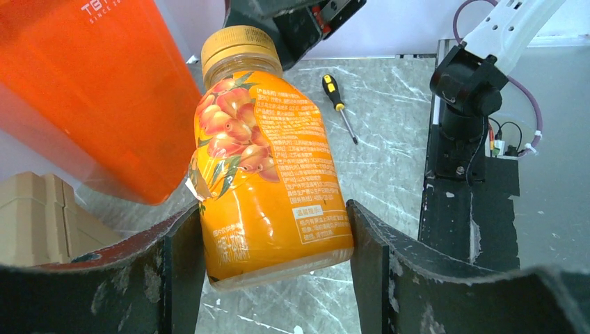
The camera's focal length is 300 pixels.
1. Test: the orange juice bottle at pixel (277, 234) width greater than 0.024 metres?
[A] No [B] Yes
B
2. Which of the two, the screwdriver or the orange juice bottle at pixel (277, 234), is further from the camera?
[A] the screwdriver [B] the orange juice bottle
A
